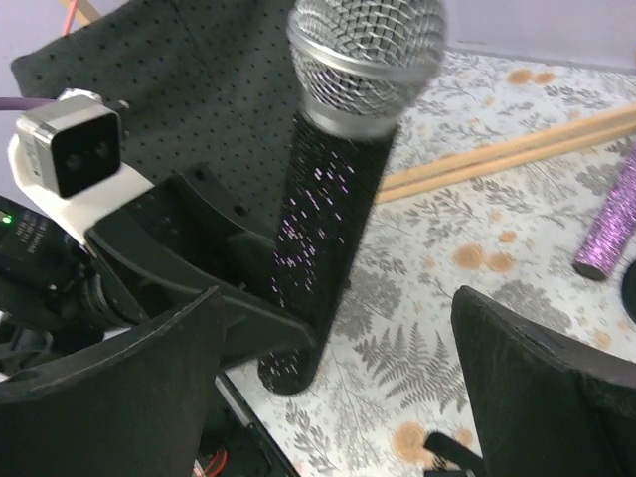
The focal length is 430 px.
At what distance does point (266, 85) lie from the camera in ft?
1.864

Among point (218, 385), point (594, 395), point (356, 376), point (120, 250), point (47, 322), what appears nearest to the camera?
point (594, 395)

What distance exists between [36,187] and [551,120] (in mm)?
639

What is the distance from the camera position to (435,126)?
0.724 m

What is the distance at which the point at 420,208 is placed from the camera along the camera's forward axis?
2.080 ft

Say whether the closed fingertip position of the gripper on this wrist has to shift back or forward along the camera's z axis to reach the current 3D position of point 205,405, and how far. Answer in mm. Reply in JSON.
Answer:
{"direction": "back", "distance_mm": 21}

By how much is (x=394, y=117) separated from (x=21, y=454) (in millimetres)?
127

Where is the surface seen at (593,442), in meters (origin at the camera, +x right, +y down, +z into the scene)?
(0.042, 0.031, 0.063)

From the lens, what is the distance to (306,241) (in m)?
0.183

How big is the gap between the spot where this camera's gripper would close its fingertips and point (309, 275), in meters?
0.045

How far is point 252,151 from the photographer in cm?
57.1

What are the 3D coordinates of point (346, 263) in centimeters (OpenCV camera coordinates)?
(1.3, 1.1, 19.1)

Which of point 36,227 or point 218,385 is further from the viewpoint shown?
point 218,385

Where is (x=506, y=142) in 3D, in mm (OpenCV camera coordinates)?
(257, -131, 574)

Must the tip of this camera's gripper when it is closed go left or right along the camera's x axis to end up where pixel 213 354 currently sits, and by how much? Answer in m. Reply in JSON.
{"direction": "left", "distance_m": 0.040}

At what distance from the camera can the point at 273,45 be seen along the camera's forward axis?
56.1cm

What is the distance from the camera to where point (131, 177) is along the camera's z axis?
0.260 metres

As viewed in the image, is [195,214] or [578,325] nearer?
[195,214]

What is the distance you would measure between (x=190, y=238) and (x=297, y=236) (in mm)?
101

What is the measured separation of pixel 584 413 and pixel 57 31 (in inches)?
27.06

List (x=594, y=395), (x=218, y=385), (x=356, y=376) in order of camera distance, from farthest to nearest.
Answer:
(x=218, y=385) > (x=356, y=376) > (x=594, y=395)

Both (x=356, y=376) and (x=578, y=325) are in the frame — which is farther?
(x=356, y=376)

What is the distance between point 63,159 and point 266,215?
38.6 cm

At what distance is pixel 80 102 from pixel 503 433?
0.242m

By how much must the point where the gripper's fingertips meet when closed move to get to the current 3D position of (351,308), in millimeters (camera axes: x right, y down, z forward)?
(39, 76, 441)

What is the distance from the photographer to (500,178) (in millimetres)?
597

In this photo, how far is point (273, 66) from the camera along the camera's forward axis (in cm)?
56.6
